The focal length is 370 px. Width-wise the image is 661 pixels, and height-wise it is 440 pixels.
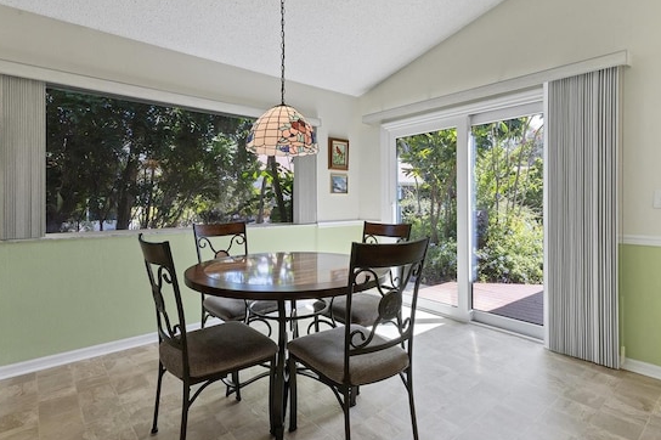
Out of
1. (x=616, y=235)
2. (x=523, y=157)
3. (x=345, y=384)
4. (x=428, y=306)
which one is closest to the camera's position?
(x=345, y=384)

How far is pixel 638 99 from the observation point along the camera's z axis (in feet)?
8.28

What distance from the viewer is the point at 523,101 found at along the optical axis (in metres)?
3.10

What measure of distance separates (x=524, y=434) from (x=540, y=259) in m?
1.63

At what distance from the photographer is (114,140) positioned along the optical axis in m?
2.88

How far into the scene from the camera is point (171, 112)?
10.4 feet

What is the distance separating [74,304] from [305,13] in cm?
281

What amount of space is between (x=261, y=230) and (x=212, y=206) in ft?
1.72

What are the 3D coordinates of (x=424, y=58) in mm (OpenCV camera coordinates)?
(943, -1629, 3726)

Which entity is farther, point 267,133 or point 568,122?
point 568,122

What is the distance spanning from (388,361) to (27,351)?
8.11ft

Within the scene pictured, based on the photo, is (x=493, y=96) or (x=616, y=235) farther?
(x=493, y=96)

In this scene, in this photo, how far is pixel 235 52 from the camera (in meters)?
3.19

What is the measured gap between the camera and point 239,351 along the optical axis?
1.72 m

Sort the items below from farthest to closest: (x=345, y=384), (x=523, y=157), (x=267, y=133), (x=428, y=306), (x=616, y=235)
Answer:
(x=428, y=306), (x=523, y=157), (x=616, y=235), (x=267, y=133), (x=345, y=384)

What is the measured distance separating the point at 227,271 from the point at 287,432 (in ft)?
2.83

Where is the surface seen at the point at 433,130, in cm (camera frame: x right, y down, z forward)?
(105, -92, 382)

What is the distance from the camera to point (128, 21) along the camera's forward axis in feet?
8.57

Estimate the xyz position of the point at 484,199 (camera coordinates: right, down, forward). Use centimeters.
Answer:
(141, -19, 348)

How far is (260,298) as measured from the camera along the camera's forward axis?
61.4 inches

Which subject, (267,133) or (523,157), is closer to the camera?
(267,133)

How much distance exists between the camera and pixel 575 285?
2789 mm

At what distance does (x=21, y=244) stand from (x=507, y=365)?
136 inches
